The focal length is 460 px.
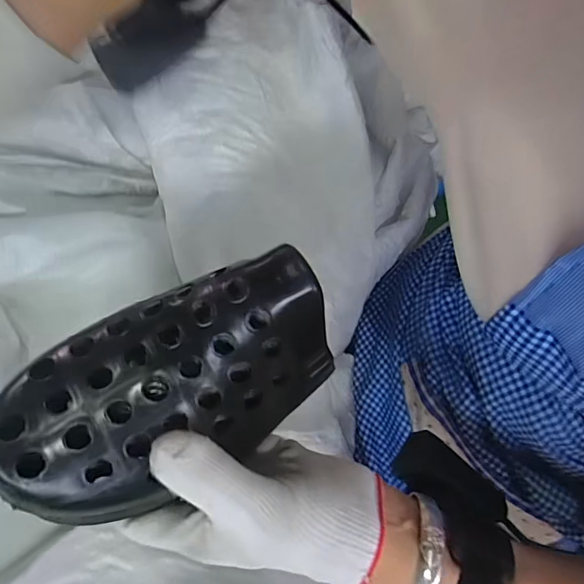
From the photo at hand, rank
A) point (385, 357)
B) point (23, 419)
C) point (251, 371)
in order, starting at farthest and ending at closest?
point (385, 357) → point (251, 371) → point (23, 419)

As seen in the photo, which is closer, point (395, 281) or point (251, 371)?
point (251, 371)

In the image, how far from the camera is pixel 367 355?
0.426 meters

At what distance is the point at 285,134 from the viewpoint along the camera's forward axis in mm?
327

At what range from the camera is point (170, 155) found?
30.5 cm

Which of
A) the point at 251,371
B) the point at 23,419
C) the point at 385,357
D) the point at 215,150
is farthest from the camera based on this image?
the point at 385,357

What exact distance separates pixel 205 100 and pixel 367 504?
266 mm

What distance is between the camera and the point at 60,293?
1.142 ft

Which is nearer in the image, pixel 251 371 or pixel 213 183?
pixel 251 371

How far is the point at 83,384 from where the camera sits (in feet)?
0.587

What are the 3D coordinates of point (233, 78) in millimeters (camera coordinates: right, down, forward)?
(-40, -147, 324)

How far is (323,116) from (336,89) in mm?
21

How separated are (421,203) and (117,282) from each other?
0.266m

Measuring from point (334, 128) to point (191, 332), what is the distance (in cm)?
21.8

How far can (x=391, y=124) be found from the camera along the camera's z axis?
391 mm

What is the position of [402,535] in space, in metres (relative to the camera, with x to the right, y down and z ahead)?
(0.053, 0.118, 0.219)

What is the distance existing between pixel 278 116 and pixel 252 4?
0.097 m

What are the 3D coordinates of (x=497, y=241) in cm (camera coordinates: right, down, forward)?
(11.5, -2.8, 26.0)

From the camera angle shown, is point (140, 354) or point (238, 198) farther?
point (238, 198)

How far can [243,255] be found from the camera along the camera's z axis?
12.37 inches

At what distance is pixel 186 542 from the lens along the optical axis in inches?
8.50

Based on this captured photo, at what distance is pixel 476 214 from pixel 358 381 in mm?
205

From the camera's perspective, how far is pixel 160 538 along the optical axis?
22.0 centimetres
